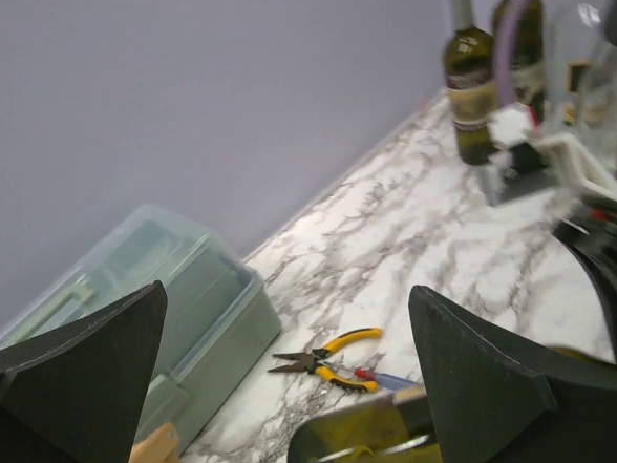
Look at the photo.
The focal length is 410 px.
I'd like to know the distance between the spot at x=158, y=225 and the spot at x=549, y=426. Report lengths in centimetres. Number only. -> 55.6
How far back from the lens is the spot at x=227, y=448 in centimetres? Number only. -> 51.0
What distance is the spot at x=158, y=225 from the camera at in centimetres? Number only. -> 56.2
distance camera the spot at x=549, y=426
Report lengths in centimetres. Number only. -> 6.5
